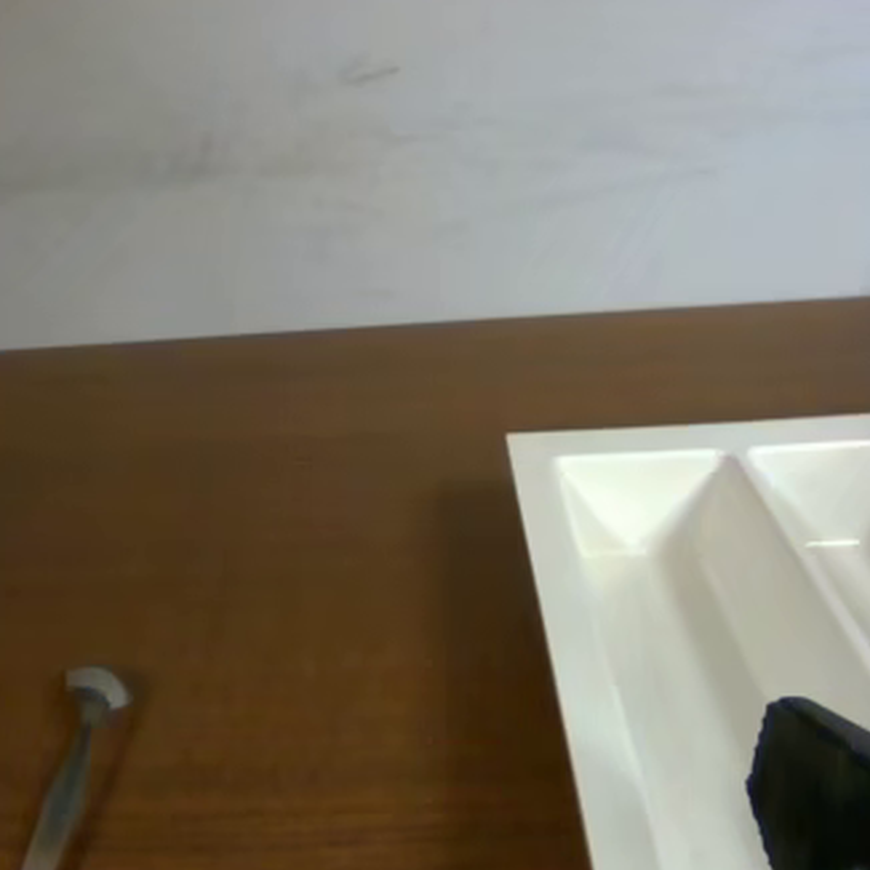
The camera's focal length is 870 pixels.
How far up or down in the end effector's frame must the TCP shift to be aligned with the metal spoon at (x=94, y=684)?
Go 16.1 cm down.
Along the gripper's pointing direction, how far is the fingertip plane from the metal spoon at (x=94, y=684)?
Close to 19.0 cm.
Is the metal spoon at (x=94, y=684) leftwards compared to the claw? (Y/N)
Y
